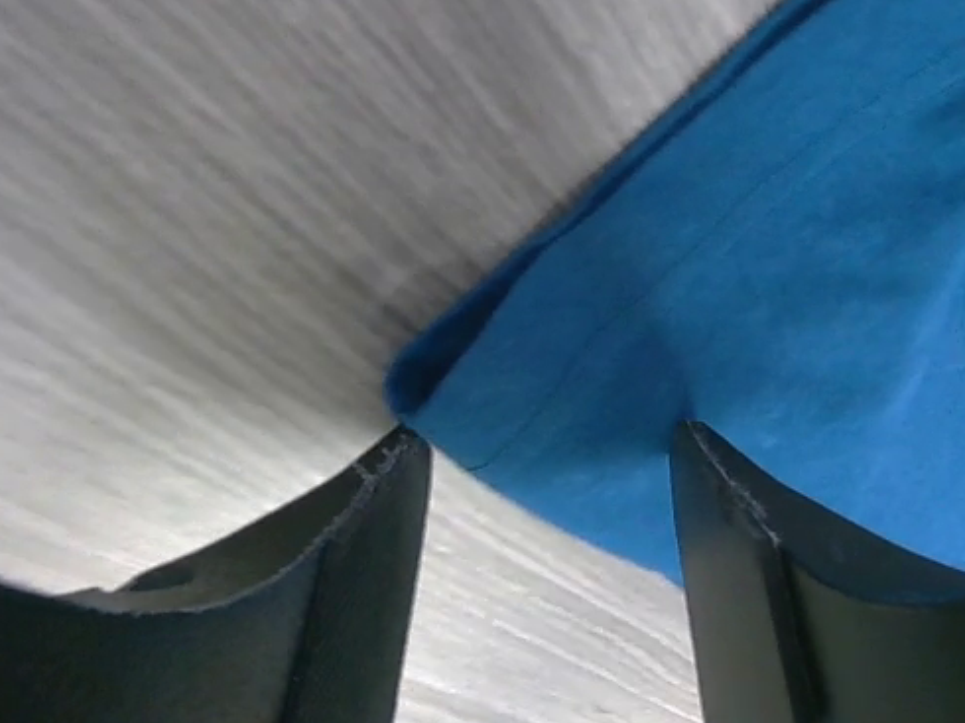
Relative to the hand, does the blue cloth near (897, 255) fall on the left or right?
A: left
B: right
B
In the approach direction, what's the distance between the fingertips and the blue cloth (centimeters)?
2.9 cm
